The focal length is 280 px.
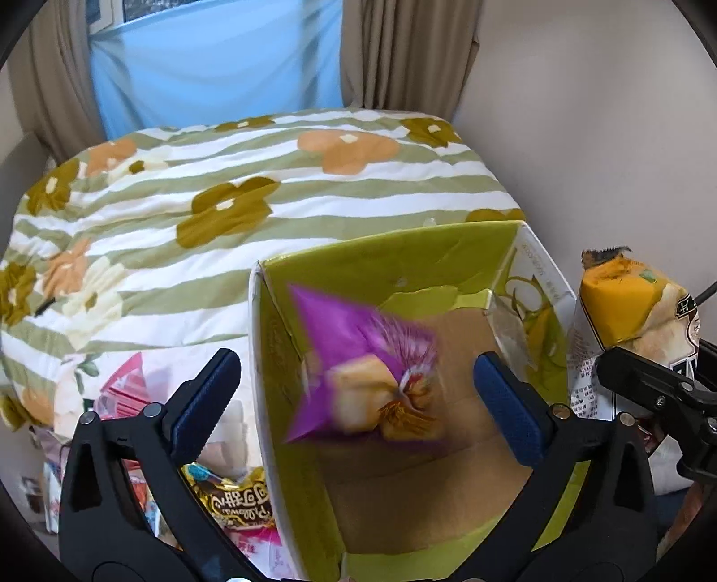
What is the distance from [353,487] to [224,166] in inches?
31.93

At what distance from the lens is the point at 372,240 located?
0.209 m

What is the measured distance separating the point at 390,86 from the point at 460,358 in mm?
1200

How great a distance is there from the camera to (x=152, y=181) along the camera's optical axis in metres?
0.638

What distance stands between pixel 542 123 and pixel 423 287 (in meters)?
0.809

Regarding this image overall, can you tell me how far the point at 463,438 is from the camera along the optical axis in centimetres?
22.9

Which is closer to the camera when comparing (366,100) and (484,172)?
(484,172)

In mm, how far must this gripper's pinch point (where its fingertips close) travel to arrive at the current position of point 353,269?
97

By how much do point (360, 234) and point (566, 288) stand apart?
0.479 metres

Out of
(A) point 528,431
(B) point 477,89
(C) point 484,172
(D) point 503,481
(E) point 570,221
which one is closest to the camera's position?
(A) point 528,431

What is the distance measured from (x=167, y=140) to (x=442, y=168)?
1.022 meters

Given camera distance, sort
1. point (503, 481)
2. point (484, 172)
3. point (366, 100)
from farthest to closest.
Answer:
point (366, 100)
point (484, 172)
point (503, 481)

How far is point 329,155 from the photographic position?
0.726 meters

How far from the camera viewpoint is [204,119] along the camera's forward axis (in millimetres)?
1033

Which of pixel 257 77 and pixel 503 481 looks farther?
pixel 257 77

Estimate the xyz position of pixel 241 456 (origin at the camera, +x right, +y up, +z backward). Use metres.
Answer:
(-0.115, -0.179, -0.210)

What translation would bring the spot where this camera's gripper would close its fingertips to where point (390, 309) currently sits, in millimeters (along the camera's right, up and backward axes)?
(32, 1, -139)

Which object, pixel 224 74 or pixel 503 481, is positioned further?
pixel 224 74

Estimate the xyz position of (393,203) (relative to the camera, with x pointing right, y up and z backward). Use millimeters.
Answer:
(89, 179, -678)

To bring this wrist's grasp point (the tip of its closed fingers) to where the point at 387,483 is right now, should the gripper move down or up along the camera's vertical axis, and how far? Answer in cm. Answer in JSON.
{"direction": "down", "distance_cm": 16.4}

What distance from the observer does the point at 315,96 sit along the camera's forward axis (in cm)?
111.4

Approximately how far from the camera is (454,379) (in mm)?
263

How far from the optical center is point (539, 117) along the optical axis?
63.6cm

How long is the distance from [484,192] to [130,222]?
1.036 meters

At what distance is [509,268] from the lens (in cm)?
24.8

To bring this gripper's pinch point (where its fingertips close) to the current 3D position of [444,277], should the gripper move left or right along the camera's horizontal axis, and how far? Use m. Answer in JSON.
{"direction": "right", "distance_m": 0.085}

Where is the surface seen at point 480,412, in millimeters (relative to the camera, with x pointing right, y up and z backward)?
(128, -145, -242)
